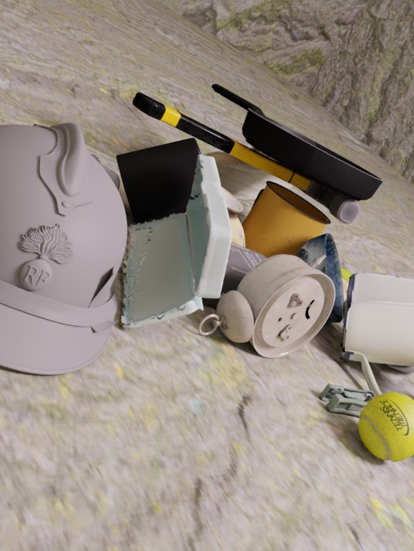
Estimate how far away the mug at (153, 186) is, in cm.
77.7
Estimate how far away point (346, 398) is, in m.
0.72
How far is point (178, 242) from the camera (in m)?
0.62
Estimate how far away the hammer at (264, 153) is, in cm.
92.7
